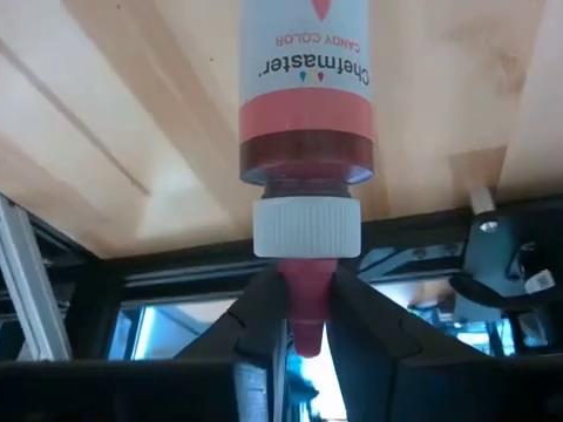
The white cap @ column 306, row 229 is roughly 15 mm across.
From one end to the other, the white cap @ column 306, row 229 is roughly 27 mm.
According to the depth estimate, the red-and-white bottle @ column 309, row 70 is 88 mm from the camera.
